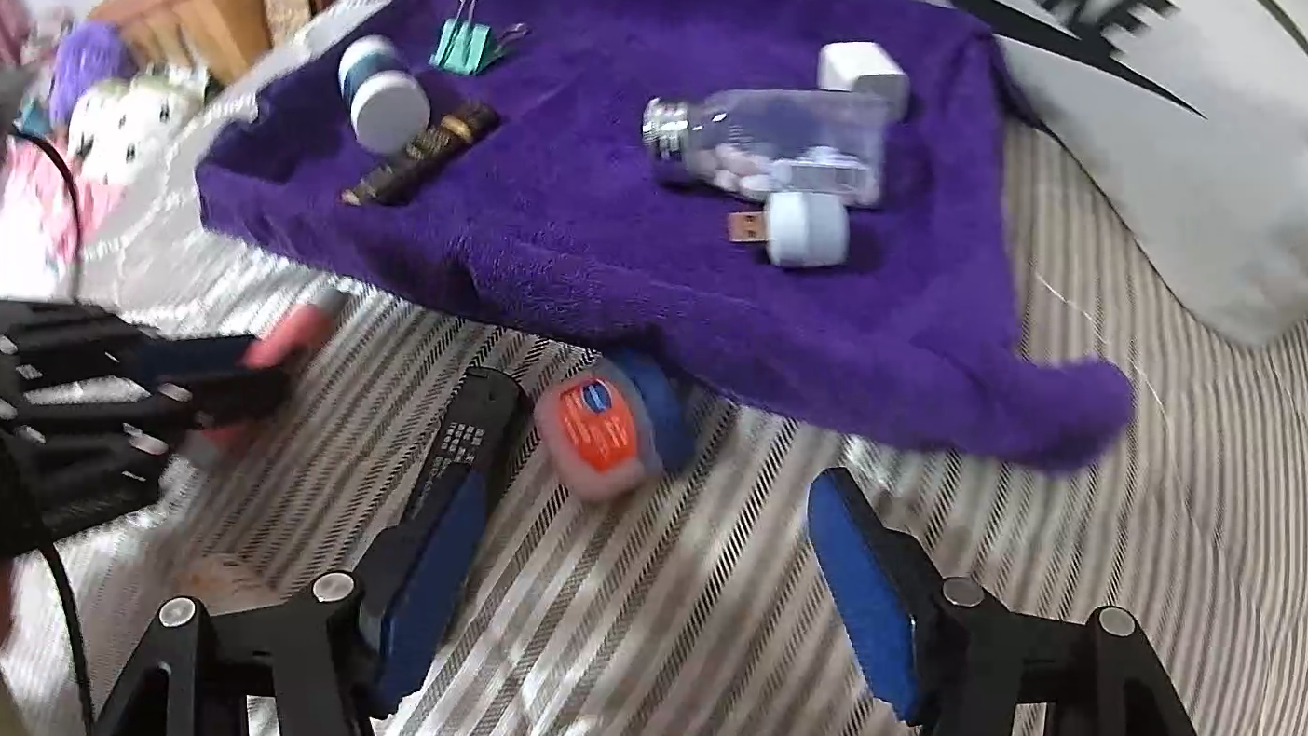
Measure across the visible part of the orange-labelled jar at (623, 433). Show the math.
Real span ≈ 3.3 cm
Endpoints: (589, 369), (649, 481)
Span in the image = √((649 − 589)² + (481 − 369)²) = 127 px
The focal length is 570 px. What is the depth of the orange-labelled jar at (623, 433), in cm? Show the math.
Depth = focal length × real span / span in the image = 570 × 3.3 / 127 = 14.8 cm
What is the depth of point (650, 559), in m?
0.137
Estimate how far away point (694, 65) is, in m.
0.251
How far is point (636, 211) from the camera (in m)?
0.199
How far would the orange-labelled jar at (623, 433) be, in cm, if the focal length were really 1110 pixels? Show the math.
Depth = focal length × real span / span in the image = 1110 × 3.3 / 127 = 28.8 cm
